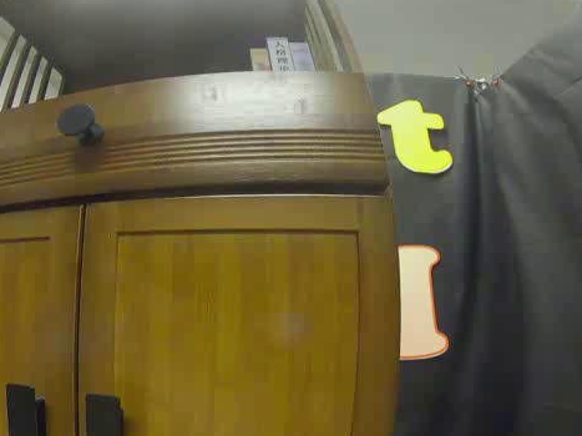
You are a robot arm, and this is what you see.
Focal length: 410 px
closer one? the spot at <29, 274> / the spot at <457, 189> Answer: the spot at <29, 274>
Distance of the cabinet at <236, 379> from the lens? Answer: 28.5 centimeters
whats closer to the camera the spot at <464, 131> or the spot at <178, 65> Answer: the spot at <178, 65>
